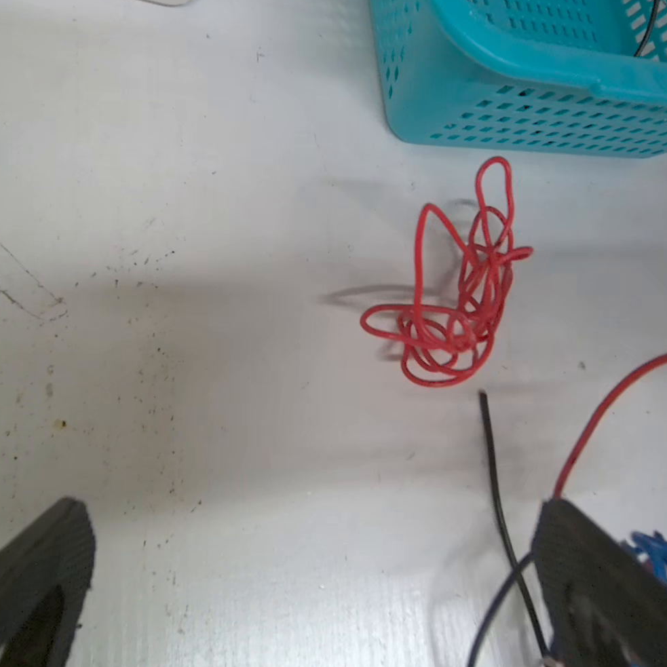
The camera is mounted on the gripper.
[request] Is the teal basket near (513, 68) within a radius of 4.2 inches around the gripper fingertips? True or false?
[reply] False
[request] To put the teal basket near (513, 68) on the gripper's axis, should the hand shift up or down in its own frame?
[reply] Up
